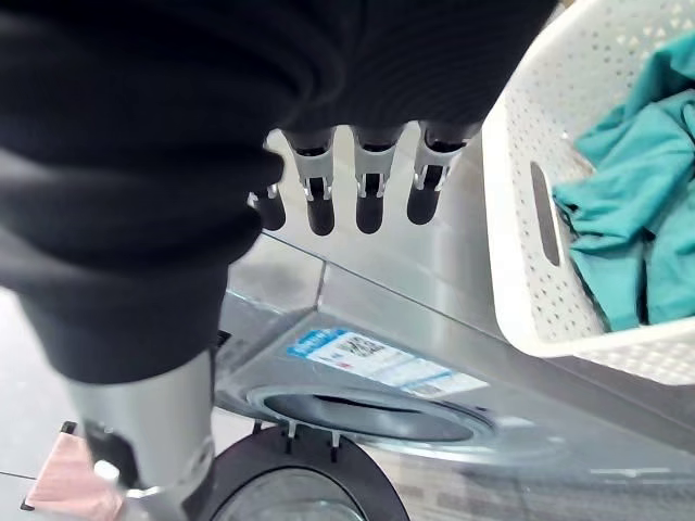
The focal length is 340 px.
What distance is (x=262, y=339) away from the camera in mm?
228

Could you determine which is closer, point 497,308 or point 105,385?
point 105,385

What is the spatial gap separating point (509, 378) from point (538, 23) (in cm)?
23.3

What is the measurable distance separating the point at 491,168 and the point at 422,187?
0.12 metres

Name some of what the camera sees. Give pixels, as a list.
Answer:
- basket [521,262]

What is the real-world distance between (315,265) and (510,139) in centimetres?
17.1

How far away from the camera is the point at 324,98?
0.07m

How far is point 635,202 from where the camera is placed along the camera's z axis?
25.0cm

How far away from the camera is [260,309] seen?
0.19m

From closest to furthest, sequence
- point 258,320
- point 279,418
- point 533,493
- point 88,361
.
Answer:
point 88,361 → point 258,320 → point 279,418 → point 533,493

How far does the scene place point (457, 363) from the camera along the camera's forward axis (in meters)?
0.23

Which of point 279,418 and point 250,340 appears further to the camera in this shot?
point 279,418

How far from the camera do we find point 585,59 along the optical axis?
26.3cm

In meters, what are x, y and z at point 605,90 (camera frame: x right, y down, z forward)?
(0.214, -0.146, 0.275)

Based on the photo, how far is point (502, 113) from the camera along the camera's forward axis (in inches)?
10.10

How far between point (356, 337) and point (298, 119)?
15.0cm

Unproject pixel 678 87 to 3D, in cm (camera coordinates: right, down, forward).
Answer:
(24.3, -13.3, 24.6)

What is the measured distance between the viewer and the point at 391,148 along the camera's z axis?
133 millimetres
